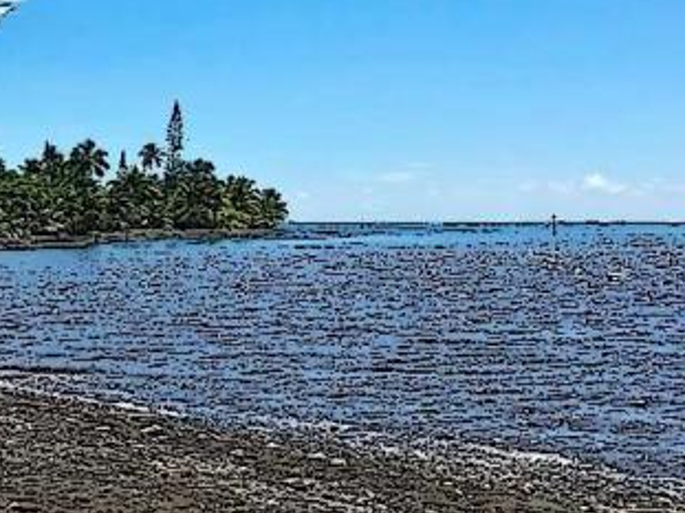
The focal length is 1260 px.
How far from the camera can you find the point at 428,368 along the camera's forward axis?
26063 millimetres

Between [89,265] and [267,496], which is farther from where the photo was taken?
[89,265]

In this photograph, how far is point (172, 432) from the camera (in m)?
16.9

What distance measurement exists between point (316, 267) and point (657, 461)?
5962cm

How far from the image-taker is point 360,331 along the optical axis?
1346 inches

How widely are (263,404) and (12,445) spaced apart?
20.4ft

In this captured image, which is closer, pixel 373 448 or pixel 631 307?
pixel 373 448

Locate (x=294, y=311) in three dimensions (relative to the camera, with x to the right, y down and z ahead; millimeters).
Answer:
(-1609, 1741, 41063)

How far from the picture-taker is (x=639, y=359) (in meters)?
28.9

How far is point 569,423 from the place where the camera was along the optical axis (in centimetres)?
1971

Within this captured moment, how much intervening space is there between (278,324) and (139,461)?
21.3m

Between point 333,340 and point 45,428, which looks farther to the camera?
point 333,340

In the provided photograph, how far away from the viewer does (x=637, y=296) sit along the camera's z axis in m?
53.2

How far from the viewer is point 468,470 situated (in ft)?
50.4

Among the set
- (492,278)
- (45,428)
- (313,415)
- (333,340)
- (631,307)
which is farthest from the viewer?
(492,278)

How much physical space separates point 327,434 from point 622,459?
3747 millimetres

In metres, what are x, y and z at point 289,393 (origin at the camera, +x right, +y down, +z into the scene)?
(-0.94, 2.31, 22.03)

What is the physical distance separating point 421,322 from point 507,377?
12616mm

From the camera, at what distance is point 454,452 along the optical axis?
54.6 feet

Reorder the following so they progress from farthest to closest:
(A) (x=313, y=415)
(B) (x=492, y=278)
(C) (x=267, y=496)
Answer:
(B) (x=492, y=278)
(A) (x=313, y=415)
(C) (x=267, y=496)

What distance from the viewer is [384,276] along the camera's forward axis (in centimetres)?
6702

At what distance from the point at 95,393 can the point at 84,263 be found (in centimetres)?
5477

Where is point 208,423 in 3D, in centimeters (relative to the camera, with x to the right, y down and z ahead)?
(-192, 236, 1812)
